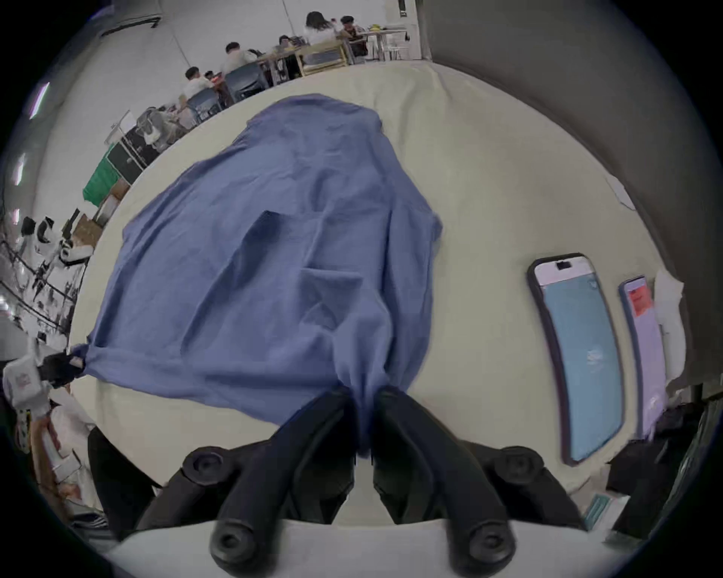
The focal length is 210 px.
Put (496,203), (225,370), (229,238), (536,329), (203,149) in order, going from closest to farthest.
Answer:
(536,329) → (225,370) → (496,203) → (229,238) → (203,149)

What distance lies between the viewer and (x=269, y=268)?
0.169 metres

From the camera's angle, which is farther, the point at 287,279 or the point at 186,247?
the point at 186,247

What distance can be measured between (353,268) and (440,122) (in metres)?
0.285

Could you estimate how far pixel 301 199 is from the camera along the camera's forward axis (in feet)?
0.598

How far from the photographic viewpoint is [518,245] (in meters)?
0.144

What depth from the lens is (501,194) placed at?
0.169 meters

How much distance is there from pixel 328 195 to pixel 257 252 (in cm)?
8.2

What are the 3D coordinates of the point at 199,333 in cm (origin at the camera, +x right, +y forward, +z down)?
(-15.1, 16.2, 4.2)

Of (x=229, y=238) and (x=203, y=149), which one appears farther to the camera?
(x=203, y=149)

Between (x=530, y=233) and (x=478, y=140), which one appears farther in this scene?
(x=478, y=140)

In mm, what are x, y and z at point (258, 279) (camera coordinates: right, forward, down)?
(-87, 169, -9)

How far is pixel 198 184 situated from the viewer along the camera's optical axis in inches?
9.61

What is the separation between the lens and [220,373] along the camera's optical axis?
0.142 metres

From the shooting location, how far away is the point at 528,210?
0.516 feet

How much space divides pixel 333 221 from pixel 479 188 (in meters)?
0.146

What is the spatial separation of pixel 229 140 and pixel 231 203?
35.1cm

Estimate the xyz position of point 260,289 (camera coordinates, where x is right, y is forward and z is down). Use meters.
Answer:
(-0.082, 0.164, 0.000)

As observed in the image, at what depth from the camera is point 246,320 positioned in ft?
0.512

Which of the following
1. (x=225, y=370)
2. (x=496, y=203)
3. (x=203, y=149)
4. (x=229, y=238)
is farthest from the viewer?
(x=203, y=149)

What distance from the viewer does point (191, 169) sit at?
248 mm

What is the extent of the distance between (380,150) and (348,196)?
94mm

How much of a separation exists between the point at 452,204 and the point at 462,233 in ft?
0.110
